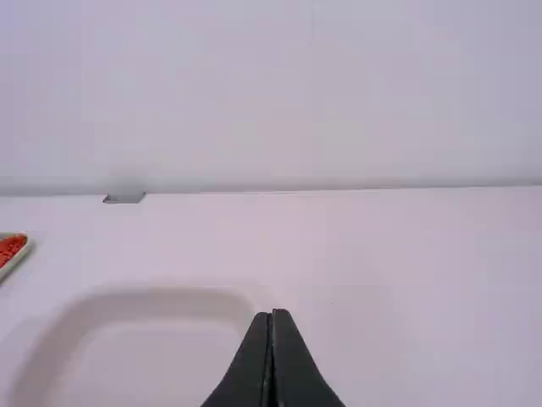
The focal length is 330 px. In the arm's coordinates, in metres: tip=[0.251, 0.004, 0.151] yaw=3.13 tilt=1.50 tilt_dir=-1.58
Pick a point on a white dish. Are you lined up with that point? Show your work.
White dish: at (10, 262)
Going straight down, the gripper lands: below the image
Error right in the image ≈ -0.328 m
Error up in the image ≈ 0.251 m
Image right, in the arm's axes = (cos(yaw), sin(yaw)) = (cos(3.13), sin(3.13)) = (-1.000, 0.012)
Image up, in the arm's axes = (-sin(yaw), cos(yaw)) = (-0.012, -1.000)
Move = error right × image right + error up × image up = -0.328 × (-1.000, 0.012) + 0.251 × (-0.012, -1.000) = (0.325, -0.255) m
Goal = tip + move = (0.251, 0.004) + (0.325, -0.255) = (0.576, -0.251) m
Distance to move = √(0.325² + (-0.255)²) = 0.413 m
Lined up (within 0.02 m)? 0.413 ≥ 0.02, so no
